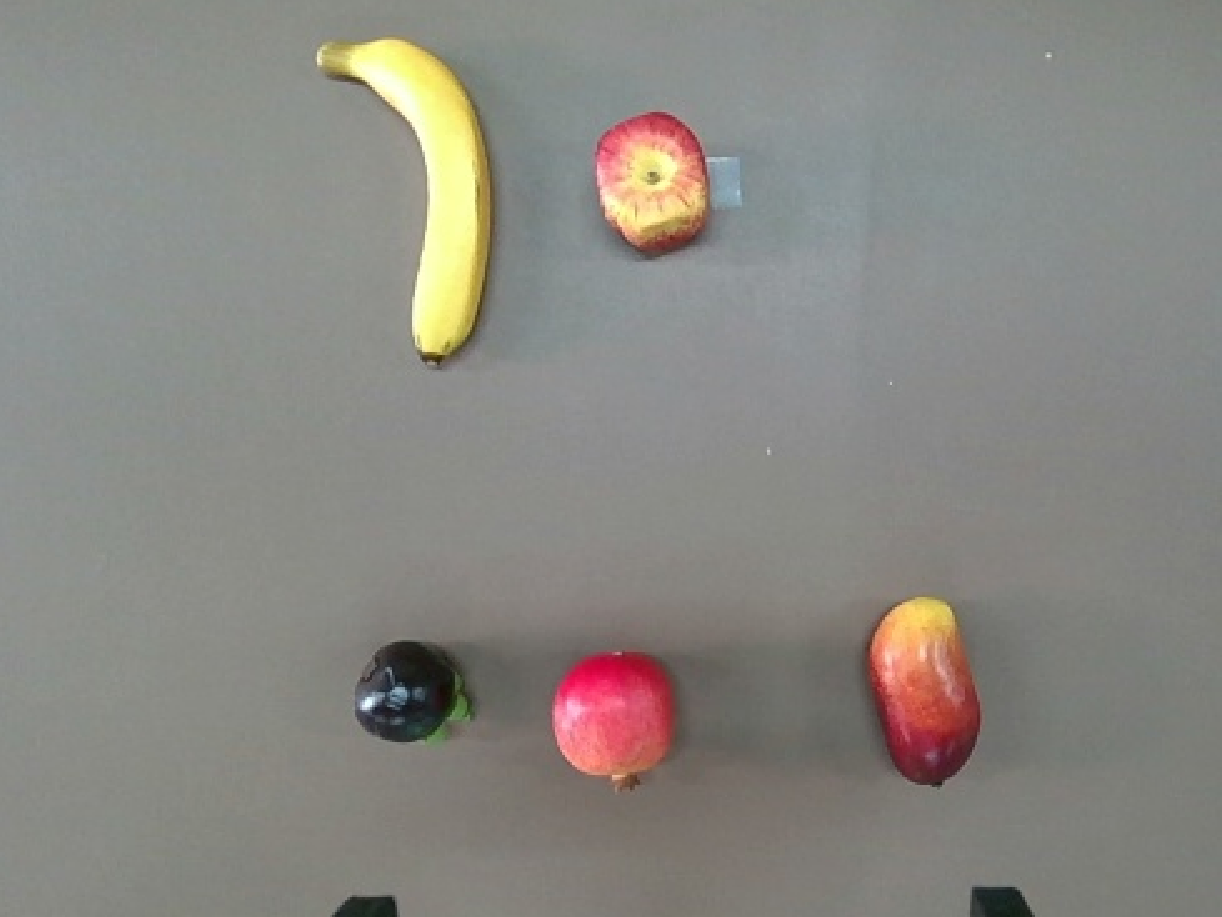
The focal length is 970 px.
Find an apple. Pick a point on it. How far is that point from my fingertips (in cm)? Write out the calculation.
Where the fingertips would meet: at (691, 914), depth: about 16.4 cm
Apple: at (653, 181), depth: about 54.1 cm
Forward = object depth - fingertip depth = 54.1 - 16.4 = 37.7 cm
Right of the fingertips: about -4.5 cm
Down from the fingertips: about -26.8 cm
Total distance = sqrt(forward^2 + right^2 + down^2) = sqrt(37.7^2 + (-4.5)^2 + (-26.8)^2) = 46.5 cm
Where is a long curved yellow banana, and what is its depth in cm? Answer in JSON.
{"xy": [398, 68], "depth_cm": 55.2}
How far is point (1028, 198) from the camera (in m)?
0.599
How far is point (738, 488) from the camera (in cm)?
62.6
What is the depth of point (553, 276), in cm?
59.9
